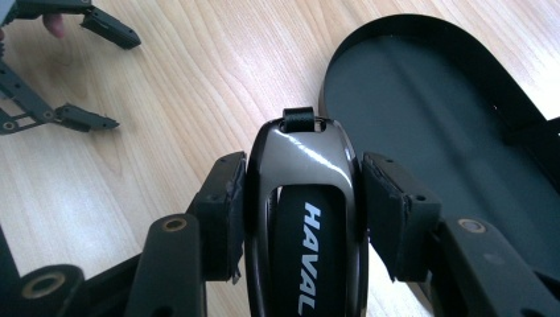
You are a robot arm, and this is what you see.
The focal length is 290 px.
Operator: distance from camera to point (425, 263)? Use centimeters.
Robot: around 7.2 cm
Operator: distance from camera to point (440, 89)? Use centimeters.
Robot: around 26.4 cm
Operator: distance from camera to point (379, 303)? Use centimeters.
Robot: around 22.6 cm
